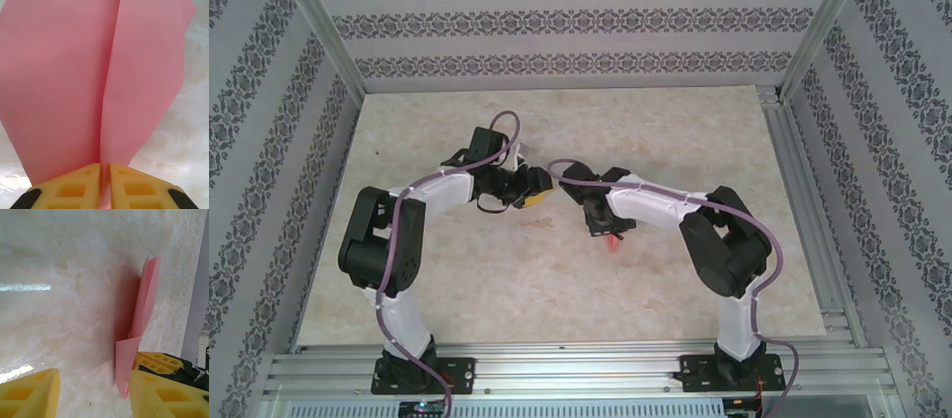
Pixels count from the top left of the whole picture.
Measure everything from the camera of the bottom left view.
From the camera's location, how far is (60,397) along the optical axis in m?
0.181

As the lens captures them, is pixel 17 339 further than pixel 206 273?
No

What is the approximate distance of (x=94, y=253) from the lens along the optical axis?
0.588ft

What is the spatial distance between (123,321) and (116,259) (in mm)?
89

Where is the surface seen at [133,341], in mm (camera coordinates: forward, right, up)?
(217, 36, -35)

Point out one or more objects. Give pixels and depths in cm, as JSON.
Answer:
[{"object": "paper", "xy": [146, 296], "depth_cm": 21.2}]

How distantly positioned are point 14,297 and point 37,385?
0.077 metres

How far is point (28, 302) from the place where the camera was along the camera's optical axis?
13.1cm

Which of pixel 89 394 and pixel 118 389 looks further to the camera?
pixel 118 389

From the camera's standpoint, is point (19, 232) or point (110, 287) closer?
point (19, 232)

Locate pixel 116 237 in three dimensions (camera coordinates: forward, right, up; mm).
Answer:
(203, 13, 90)

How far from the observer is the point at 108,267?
0.202m

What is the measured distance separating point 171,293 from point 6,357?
0.376 meters

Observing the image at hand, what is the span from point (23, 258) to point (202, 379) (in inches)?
7.49

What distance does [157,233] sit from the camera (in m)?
0.288

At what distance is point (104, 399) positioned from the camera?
0.257 m

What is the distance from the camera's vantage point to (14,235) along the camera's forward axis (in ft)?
0.373

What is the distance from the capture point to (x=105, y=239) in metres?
0.188
